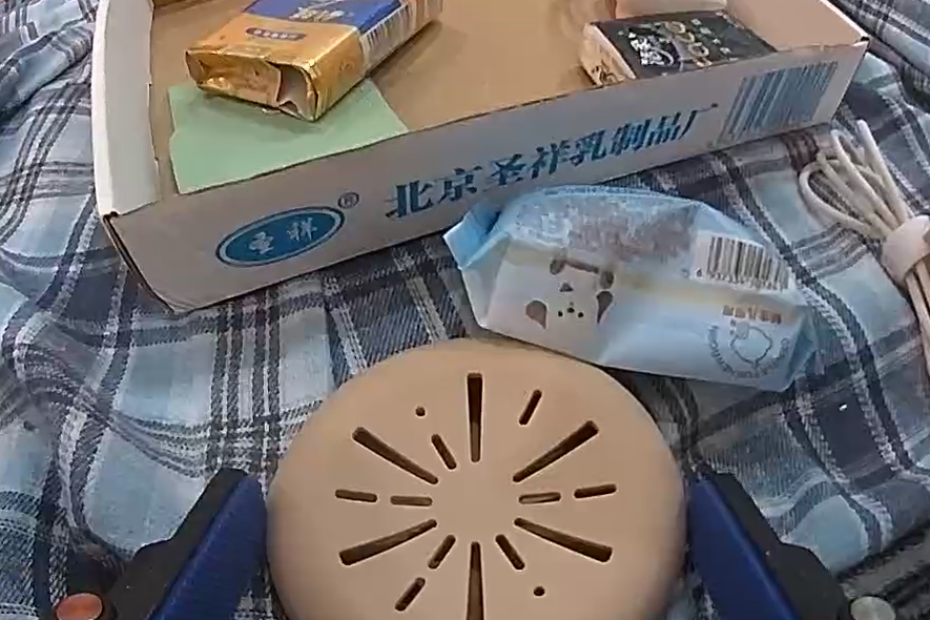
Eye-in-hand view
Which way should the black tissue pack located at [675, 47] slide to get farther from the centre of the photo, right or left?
Right

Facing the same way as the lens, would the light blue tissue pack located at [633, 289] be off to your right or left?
Right

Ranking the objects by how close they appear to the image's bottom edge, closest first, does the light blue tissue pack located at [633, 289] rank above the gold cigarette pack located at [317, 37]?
Yes

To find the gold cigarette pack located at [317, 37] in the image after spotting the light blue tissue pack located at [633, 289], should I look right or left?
Left

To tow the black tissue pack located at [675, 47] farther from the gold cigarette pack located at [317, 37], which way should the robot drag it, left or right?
Right

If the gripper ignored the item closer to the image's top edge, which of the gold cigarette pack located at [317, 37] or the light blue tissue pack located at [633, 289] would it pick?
The light blue tissue pack

